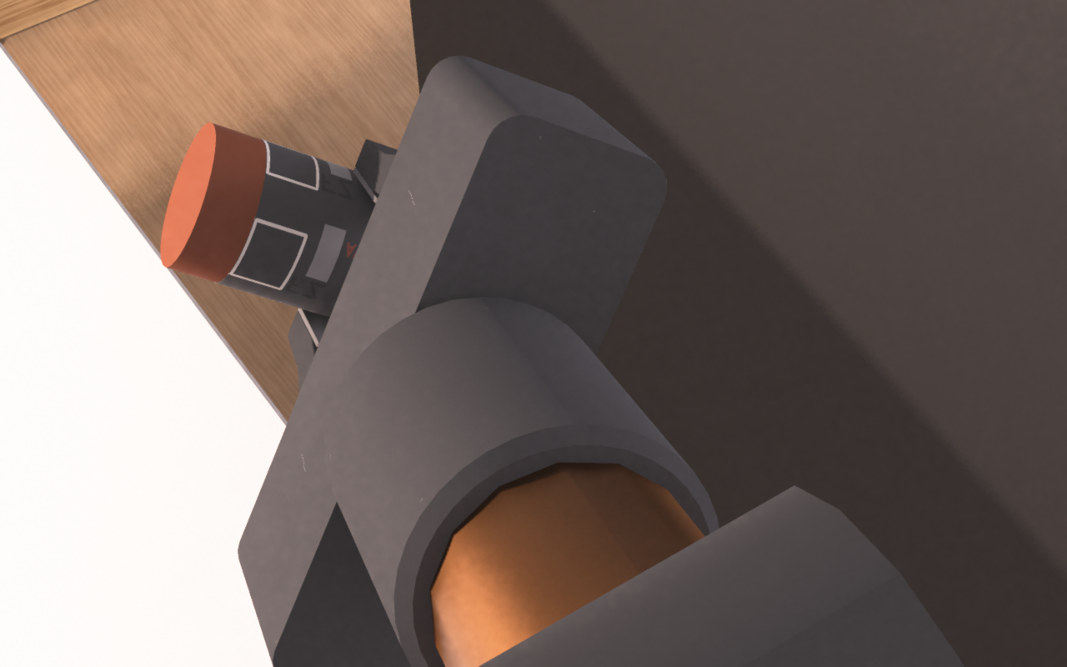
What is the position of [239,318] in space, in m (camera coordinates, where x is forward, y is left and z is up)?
(1.807, 0.277, 0.014)

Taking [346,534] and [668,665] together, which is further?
[346,534]

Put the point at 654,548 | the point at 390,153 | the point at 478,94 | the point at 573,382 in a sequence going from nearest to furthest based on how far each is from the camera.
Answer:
the point at 654,548, the point at 573,382, the point at 478,94, the point at 390,153

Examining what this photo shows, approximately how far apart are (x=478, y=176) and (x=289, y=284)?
0.132 meters

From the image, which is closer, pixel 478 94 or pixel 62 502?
pixel 478 94

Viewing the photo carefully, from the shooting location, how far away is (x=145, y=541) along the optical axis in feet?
2.817

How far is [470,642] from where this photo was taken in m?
0.343

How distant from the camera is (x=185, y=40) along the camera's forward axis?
1938mm

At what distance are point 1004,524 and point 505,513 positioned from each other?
35.04 inches

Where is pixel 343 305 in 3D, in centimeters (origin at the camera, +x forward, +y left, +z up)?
(47.8, 4.7, 0.7)

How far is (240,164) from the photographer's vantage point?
0.528 metres

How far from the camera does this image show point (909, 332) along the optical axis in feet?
3.764

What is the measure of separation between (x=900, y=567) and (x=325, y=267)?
927 millimetres

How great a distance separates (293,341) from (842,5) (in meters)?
0.517

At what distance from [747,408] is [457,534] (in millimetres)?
1119

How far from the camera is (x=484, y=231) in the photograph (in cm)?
42.7

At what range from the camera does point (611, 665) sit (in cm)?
29.2

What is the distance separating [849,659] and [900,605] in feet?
0.039

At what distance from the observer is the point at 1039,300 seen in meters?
0.994

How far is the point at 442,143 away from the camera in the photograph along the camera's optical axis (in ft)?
1.461

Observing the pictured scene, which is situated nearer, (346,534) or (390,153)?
(346,534)

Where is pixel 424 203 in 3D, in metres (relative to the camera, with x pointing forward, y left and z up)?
(0.445, 0.025, 0.030)

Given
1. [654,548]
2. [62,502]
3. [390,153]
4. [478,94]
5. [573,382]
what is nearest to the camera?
[654,548]
